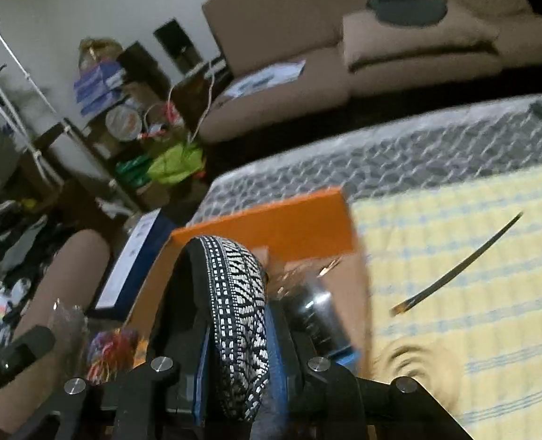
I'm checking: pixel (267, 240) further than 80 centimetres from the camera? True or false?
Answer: false
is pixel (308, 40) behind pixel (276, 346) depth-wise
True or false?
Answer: true
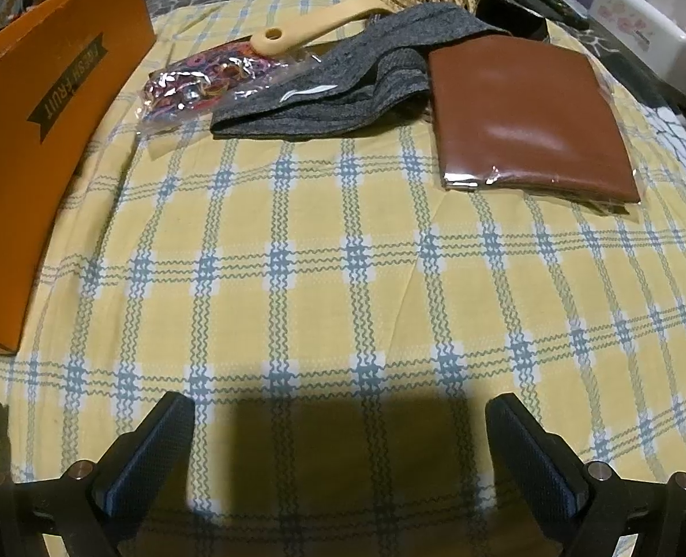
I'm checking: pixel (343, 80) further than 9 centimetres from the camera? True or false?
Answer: true
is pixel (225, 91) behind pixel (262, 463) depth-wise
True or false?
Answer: true
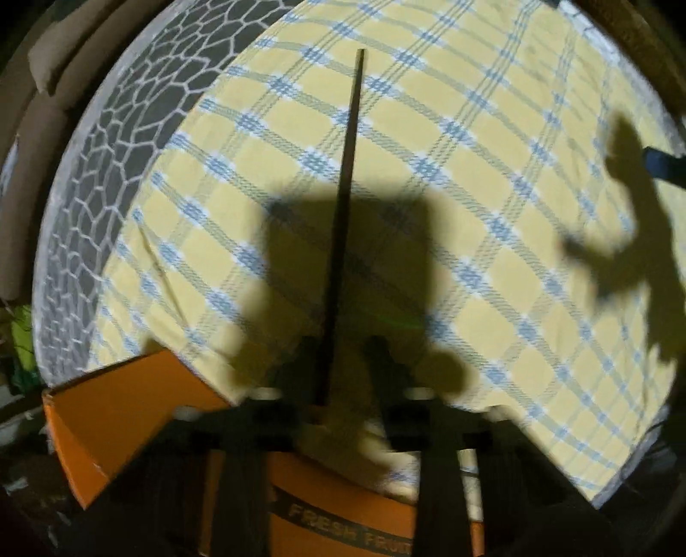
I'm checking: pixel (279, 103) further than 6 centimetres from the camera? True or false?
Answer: true
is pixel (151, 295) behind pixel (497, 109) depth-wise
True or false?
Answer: true
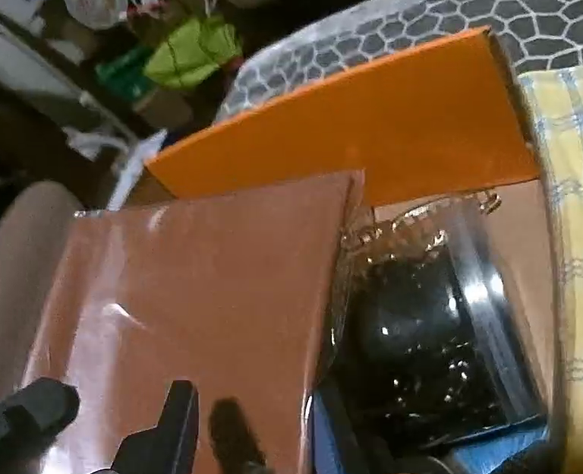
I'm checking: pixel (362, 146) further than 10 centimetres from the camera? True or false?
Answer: true
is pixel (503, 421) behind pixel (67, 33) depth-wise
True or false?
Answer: false
